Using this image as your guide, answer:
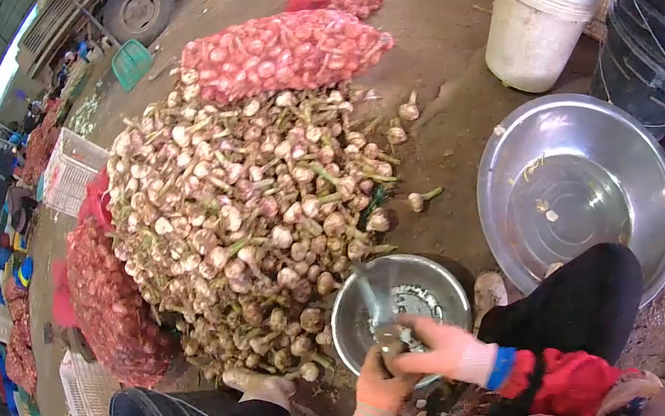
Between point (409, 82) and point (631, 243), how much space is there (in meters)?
0.927

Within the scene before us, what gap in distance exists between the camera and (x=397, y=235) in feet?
2.685

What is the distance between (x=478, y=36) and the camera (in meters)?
0.970

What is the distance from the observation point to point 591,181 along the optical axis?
0.655 metres

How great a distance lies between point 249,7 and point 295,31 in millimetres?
1492

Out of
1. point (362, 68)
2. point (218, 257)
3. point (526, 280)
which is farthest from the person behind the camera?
point (362, 68)

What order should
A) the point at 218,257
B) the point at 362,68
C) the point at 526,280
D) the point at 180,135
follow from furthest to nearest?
1. the point at 362,68
2. the point at 180,135
3. the point at 218,257
4. the point at 526,280

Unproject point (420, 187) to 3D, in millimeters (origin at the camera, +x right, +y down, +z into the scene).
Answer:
(254, -59, 842)

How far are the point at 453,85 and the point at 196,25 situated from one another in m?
2.572

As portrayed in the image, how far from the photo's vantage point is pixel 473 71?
920mm

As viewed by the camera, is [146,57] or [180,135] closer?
[180,135]

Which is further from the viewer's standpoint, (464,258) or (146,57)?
(146,57)

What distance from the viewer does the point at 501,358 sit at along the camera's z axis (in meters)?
0.281

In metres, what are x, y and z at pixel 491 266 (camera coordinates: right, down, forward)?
(0.413, 0.161, 0.704)

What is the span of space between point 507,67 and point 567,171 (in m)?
0.375

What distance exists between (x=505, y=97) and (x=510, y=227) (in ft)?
1.493

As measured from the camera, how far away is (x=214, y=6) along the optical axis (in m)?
2.257

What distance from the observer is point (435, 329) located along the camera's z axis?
1.124 feet

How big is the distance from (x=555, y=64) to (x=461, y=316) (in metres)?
0.772

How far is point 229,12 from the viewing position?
1993mm

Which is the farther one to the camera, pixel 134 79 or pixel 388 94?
pixel 134 79

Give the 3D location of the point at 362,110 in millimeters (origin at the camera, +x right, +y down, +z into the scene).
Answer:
(98, -336, 999)

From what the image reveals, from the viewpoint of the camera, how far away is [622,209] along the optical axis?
0.571m
